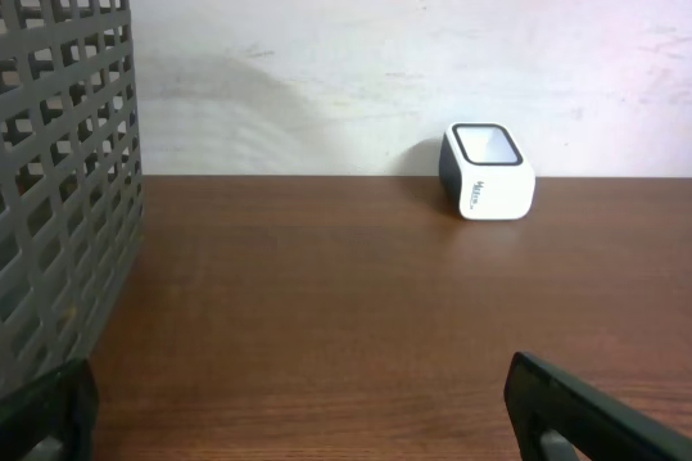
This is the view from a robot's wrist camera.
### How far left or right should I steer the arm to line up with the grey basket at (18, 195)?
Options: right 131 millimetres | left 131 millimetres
left 131 millimetres

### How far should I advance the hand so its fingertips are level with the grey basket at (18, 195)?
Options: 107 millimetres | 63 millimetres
107 millimetres

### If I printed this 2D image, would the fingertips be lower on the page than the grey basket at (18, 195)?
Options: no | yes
yes

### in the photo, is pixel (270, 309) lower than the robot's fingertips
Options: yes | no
no

